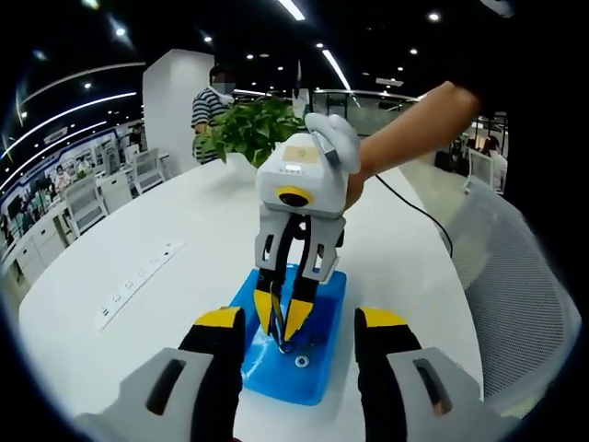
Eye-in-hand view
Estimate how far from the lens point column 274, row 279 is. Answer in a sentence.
Point column 274, row 279 is at a depth of 178 millimetres.
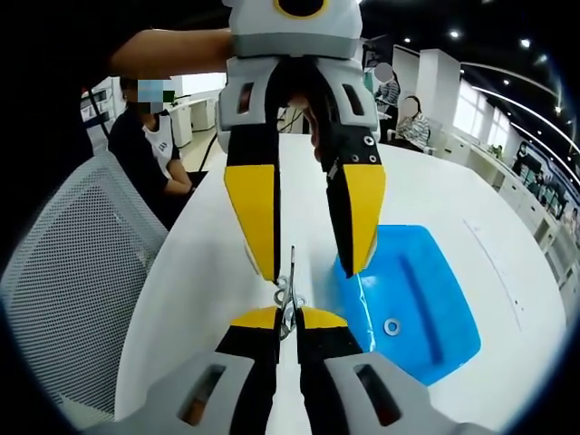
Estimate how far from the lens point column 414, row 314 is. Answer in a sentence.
Point column 414, row 314 is at a depth of 162 millimetres.
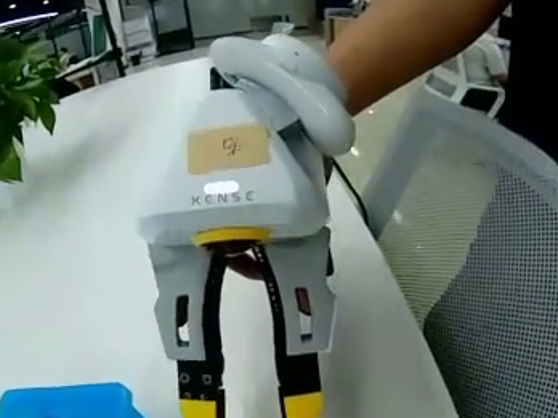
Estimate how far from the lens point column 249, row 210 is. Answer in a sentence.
Point column 249, row 210 is at a depth of 101 millimetres.
